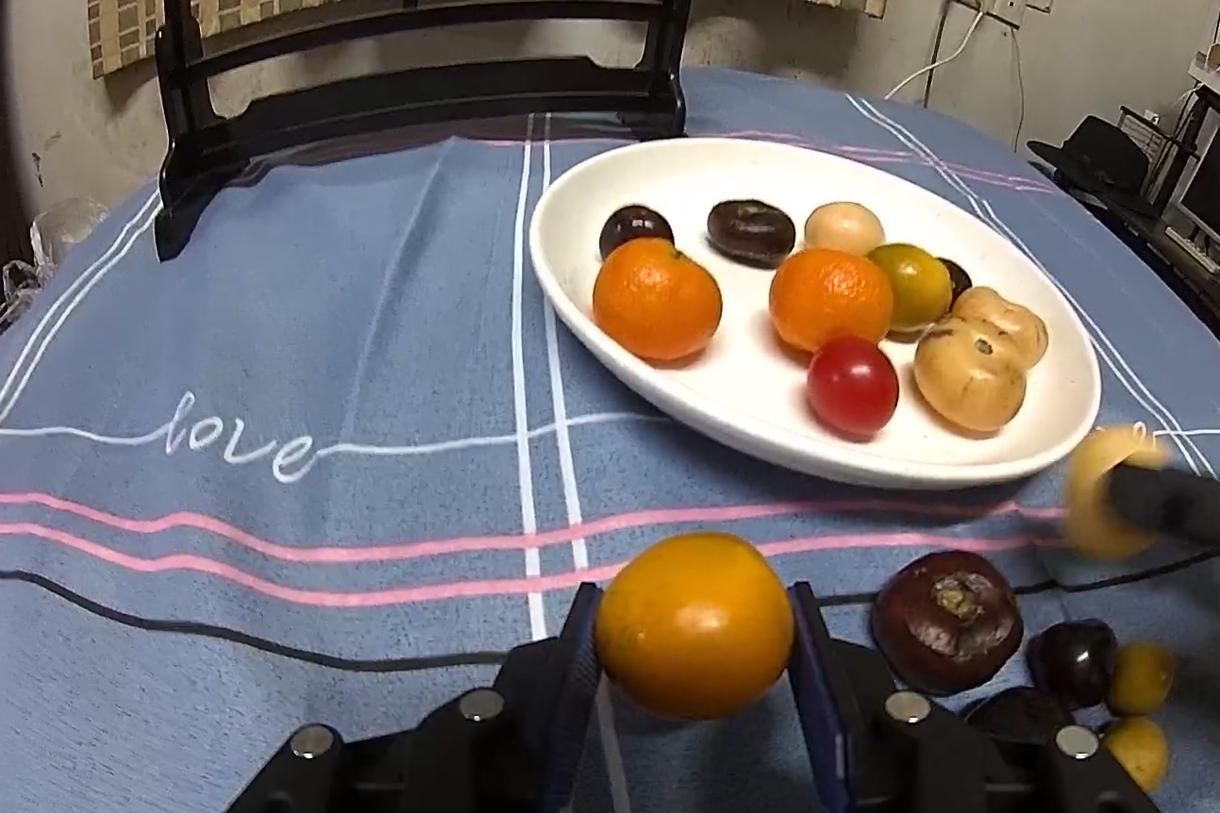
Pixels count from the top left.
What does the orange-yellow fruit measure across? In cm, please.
3.6 cm

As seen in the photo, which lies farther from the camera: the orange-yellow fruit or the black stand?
the black stand

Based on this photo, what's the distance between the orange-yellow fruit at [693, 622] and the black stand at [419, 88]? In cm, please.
37.7 cm

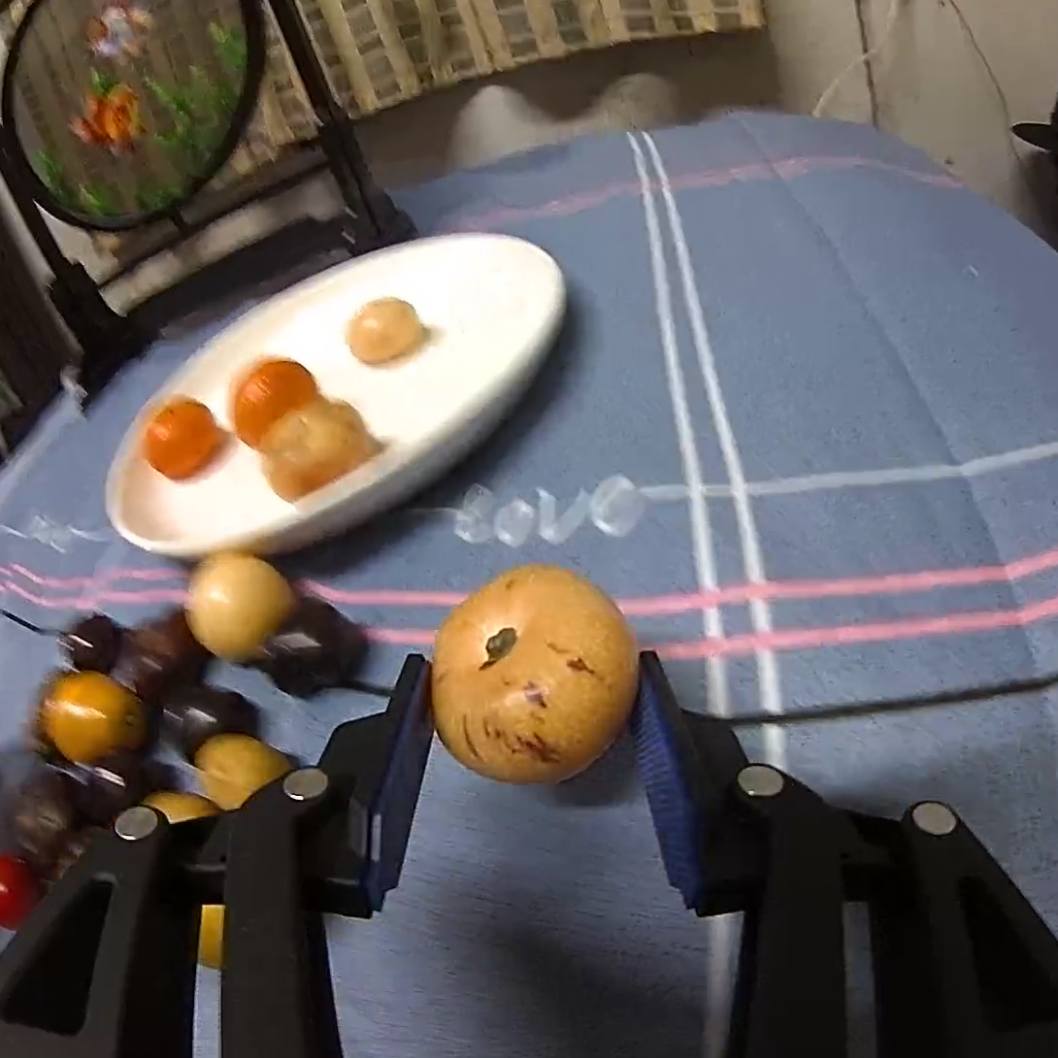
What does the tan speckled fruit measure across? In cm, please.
4.0 cm

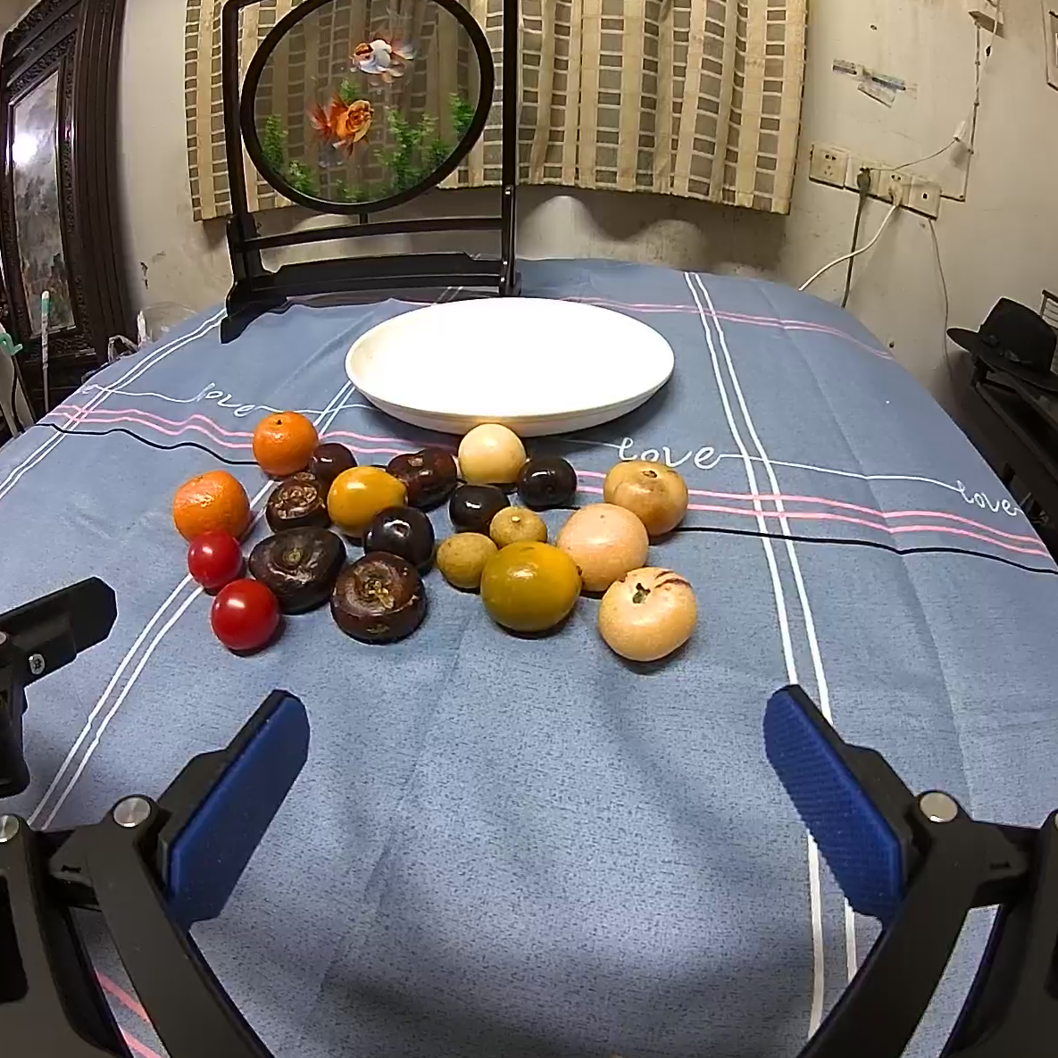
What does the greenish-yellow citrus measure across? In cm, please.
4.1 cm

